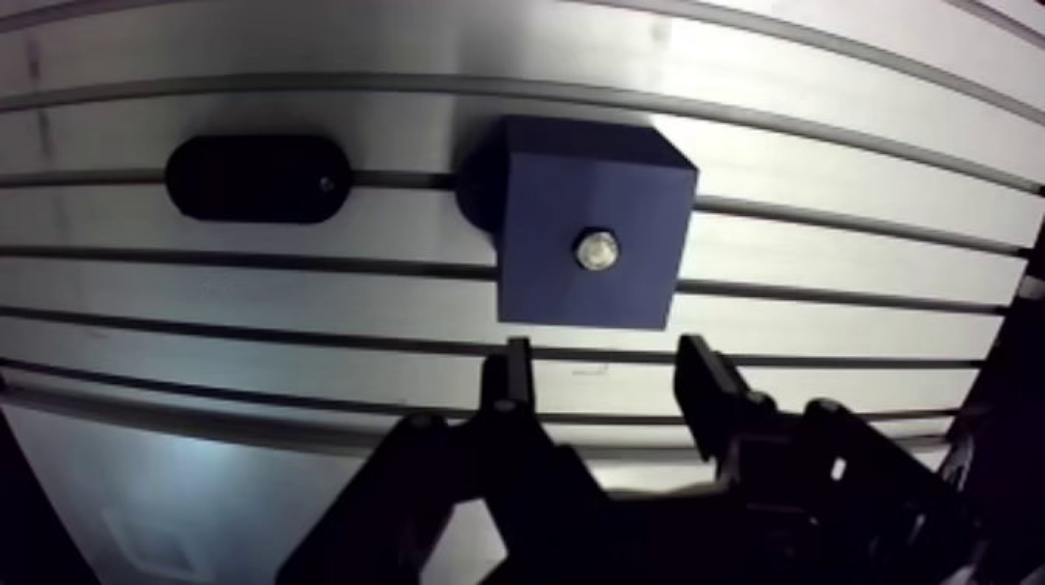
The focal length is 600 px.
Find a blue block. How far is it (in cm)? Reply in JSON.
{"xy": [571, 178], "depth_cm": 22.3}
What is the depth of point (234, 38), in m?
0.25
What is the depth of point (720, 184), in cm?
29.6
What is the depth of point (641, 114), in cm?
27.8
